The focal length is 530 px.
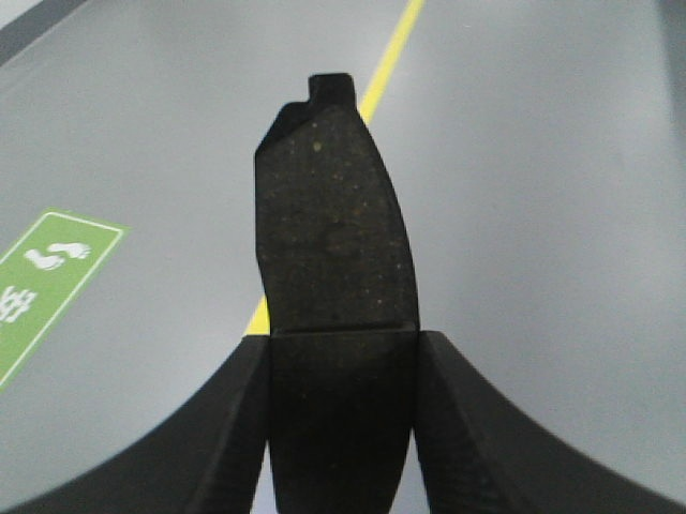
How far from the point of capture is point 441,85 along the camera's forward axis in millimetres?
1955

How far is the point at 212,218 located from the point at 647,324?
3.758ft

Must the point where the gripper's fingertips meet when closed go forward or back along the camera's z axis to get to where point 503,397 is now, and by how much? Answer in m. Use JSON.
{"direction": "back", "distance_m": 0.028}

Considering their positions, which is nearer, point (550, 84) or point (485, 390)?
point (485, 390)

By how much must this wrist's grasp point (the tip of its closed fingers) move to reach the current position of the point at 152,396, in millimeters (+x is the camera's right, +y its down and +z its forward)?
(-409, 307, 1007)

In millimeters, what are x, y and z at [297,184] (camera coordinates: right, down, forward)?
(-11, -12, 118)

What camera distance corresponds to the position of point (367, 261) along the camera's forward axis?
118mm

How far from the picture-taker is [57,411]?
1.121 m

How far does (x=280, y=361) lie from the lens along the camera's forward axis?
0.378 ft

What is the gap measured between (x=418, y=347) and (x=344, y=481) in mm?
34

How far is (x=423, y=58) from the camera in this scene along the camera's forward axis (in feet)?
6.837

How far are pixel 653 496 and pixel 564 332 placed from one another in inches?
50.54

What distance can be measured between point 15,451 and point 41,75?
1.566 meters

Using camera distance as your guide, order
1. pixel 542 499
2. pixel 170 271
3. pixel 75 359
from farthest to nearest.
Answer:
pixel 170 271, pixel 75 359, pixel 542 499

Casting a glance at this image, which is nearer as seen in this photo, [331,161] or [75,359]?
[331,161]

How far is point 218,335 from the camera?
1225 millimetres

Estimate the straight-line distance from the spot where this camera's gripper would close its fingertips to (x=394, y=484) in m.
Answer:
0.033

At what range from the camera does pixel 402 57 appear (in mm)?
2095

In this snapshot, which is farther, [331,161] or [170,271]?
[170,271]

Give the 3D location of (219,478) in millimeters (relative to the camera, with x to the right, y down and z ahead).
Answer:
(-15, 29, 63)

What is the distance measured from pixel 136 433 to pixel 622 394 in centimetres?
100.9

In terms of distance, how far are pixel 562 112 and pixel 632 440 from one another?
113.6cm

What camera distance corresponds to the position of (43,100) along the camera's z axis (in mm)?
1955

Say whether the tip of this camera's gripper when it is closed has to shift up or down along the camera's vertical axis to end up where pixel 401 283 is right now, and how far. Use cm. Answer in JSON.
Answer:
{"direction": "up", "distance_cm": 2.0}

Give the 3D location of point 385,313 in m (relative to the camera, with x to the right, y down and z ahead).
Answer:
(0.009, 0.017, 0.118)

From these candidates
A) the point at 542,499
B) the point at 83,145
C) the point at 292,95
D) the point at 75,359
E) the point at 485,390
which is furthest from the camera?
the point at 292,95

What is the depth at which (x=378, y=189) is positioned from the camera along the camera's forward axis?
0.118 meters
